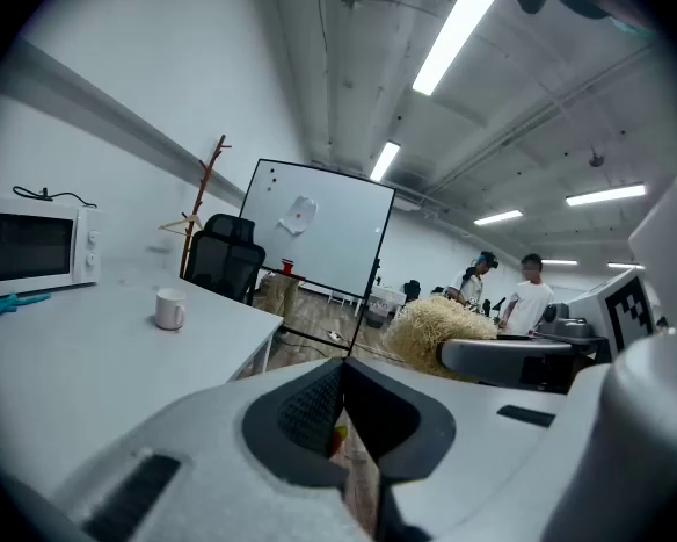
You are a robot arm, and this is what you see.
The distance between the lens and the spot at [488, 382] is 8.1 centimeters.
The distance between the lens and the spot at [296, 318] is 248.1 centimeters.
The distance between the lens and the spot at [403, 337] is 14.2 centimeters.
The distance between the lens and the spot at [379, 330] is 300.4 centimeters.
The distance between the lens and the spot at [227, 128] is 102.1 centimeters.
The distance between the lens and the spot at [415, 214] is 422.8 centimeters.
